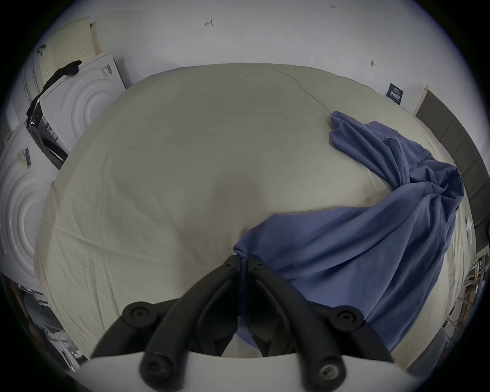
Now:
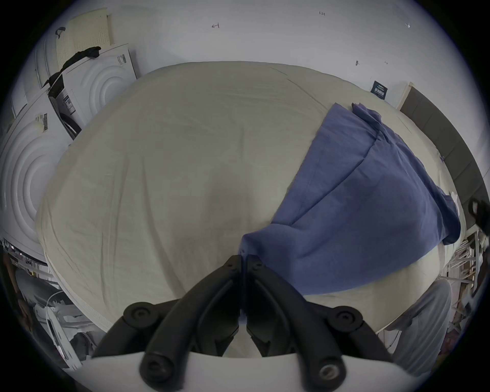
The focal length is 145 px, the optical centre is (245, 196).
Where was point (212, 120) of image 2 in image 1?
[174, 213]
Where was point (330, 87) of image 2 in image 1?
[352, 99]
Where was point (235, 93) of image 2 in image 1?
[219, 131]
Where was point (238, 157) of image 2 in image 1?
hidden
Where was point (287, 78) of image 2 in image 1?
[299, 90]
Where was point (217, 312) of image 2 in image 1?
on the gripper
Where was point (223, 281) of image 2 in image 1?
on the gripper
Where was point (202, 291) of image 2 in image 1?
on the gripper
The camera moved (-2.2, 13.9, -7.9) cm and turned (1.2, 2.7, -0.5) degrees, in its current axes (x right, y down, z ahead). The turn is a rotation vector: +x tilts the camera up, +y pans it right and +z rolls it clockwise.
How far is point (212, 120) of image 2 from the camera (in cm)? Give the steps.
Same point in image 1: (174, 213)
Lens distortion: too large to triangulate
Depth by eye ≈ 20.5 cm
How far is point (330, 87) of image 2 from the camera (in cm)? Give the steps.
Same point in image 1: (352, 99)
Lens distortion: too large to triangulate
Depth by eye ≈ 38.1 cm
